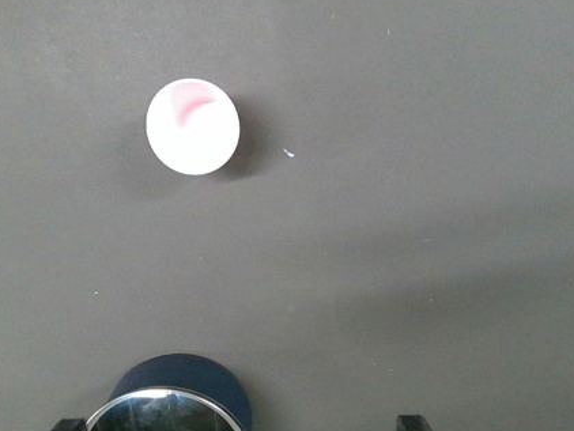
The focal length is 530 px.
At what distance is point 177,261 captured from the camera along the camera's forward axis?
1.765ft

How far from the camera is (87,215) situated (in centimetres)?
52.7

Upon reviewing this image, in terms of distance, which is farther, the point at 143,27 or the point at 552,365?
the point at 552,365

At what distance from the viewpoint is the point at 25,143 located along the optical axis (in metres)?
0.512

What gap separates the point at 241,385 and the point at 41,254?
0.824 feet

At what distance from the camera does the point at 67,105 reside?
50.7 cm

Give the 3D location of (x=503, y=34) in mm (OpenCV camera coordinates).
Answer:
(202, -168, 504)

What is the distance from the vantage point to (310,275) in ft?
1.785

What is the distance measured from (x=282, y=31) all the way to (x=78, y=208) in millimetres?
263

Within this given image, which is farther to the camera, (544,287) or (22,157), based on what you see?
(544,287)

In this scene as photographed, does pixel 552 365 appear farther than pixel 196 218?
Yes

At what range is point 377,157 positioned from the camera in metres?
0.523

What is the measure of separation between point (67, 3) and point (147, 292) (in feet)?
0.937

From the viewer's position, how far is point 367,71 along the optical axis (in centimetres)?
50.8

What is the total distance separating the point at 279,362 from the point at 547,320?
29.1 centimetres

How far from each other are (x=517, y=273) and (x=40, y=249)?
19.46 inches

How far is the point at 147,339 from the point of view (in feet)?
1.814

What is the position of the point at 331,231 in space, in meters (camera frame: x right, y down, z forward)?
(0.045, 0.017, 0.536)

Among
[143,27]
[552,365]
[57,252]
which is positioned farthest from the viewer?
[552,365]

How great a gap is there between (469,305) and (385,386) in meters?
0.127

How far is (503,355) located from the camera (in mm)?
566

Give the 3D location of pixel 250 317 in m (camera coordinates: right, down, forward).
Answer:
(-0.038, 0.108, 0.551)

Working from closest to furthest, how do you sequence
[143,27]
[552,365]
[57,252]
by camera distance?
[143,27]
[57,252]
[552,365]
